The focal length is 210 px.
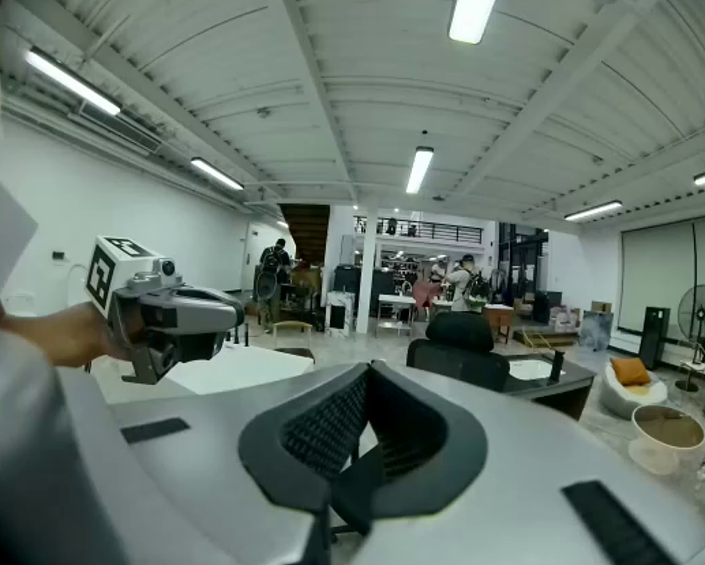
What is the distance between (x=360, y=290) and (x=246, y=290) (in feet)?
11.152

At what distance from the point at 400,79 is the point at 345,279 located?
12.347 feet

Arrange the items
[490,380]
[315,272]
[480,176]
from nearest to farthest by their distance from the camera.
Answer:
1. [490,380]
2. [480,176]
3. [315,272]

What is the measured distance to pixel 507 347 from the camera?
3.436m

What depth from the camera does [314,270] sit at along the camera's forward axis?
454.8 centimetres

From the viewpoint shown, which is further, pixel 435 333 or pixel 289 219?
pixel 289 219

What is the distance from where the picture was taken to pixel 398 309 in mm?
4421

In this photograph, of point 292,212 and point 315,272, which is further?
point 292,212

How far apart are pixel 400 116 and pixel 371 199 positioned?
2512mm

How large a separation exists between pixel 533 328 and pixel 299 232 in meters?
6.604

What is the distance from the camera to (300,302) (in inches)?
173.80

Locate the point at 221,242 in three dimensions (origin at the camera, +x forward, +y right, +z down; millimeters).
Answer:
(4795, -3347, -957)

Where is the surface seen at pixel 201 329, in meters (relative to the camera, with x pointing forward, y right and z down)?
(0.178, -0.146, 0.047)

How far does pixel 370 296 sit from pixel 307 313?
4.530 ft

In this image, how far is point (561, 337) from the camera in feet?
11.129

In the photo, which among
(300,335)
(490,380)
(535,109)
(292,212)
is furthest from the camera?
(292,212)

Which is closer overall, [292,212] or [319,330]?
[319,330]

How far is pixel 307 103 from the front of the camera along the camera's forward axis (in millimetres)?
1669

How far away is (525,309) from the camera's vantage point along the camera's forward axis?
188.00 inches

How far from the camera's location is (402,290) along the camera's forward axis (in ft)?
14.775

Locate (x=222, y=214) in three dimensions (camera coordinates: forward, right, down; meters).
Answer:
(4.625, -3.281, -1.616)

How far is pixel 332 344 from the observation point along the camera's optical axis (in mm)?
3505

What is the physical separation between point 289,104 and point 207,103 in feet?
3.180
